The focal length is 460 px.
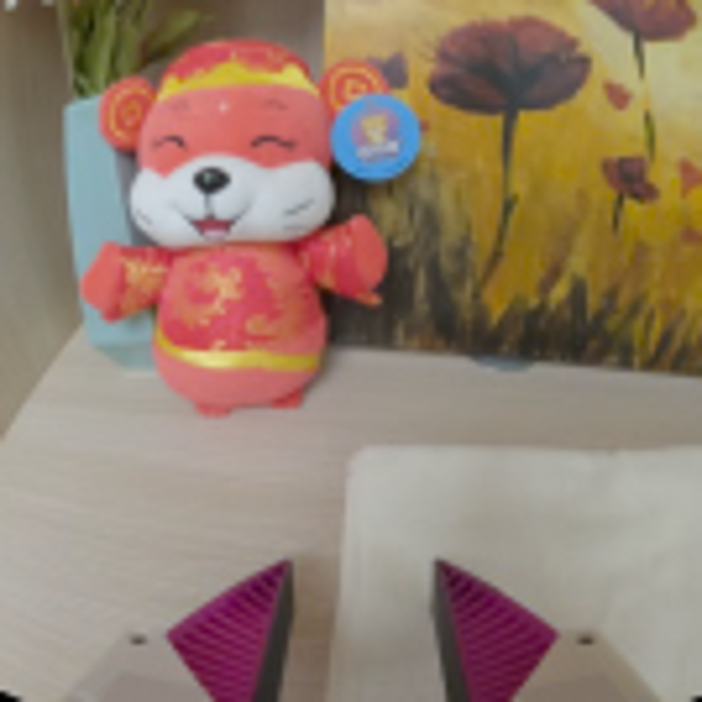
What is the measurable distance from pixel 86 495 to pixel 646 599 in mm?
314

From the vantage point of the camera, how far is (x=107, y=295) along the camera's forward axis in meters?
0.233

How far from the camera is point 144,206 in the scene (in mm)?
206

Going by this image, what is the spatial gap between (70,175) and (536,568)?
1.098 feet

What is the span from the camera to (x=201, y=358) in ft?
0.791

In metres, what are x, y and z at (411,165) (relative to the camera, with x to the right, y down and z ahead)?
(0.036, -0.114, 0.263)

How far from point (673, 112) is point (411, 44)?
18.2cm

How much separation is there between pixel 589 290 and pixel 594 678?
0.270m

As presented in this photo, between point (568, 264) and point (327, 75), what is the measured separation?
0.193 m

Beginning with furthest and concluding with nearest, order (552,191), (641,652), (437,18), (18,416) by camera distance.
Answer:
1. (18,416)
2. (552,191)
3. (437,18)
4. (641,652)

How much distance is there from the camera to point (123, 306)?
0.240m

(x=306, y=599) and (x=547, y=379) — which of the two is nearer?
(x=306, y=599)

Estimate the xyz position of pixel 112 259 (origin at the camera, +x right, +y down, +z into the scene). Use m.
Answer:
(-0.132, -0.053, 0.227)

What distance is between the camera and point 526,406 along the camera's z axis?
291 mm

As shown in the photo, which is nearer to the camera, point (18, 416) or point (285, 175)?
point (285, 175)

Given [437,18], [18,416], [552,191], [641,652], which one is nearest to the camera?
[641,652]

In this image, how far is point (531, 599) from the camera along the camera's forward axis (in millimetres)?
174

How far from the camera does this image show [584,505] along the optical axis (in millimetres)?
211

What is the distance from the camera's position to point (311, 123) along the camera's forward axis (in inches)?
8.43

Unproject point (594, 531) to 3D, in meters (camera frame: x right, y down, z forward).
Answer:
(0.125, 0.090, 0.198)

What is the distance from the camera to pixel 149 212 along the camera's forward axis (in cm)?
20.6

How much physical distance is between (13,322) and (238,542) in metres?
0.241

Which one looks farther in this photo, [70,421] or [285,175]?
[70,421]
